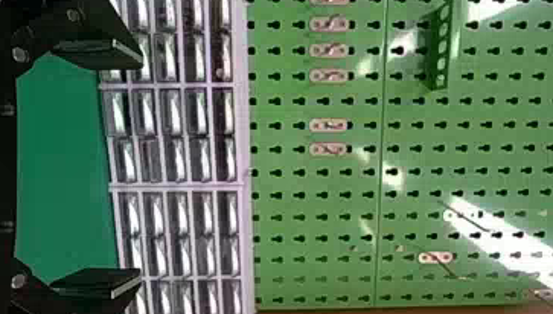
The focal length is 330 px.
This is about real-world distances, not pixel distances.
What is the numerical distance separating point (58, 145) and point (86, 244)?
0.543 ft

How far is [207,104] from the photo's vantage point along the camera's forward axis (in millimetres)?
580

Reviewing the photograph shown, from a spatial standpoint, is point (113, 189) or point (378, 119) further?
point (378, 119)

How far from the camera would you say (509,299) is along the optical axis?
79.0cm

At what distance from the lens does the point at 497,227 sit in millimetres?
765

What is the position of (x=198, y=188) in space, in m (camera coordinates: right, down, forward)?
(-0.139, 0.056, 0.596)

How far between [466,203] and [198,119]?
641 millimetres

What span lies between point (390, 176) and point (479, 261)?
1.048ft

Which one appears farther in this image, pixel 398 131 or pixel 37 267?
pixel 398 131

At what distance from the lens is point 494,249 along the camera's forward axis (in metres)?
0.772

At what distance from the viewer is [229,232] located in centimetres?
61.4

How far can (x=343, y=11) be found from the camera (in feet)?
2.318

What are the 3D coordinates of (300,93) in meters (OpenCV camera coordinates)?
(0.055, -0.140, 0.734)

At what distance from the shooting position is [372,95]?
0.729m

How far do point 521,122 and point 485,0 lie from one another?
0.283 meters

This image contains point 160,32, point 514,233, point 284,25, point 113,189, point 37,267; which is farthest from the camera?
point 514,233

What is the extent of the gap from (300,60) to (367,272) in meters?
0.529

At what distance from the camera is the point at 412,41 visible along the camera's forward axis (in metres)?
0.710

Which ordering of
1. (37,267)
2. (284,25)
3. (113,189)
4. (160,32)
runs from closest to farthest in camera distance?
1. (37,267)
2. (160,32)
3. (113,189)
4. (284,25)

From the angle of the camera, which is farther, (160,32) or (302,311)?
(302,311)

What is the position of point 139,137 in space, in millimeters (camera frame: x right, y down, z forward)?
(-239, -33, 588)

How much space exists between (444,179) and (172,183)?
23.59 inches

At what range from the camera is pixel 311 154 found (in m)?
0.753
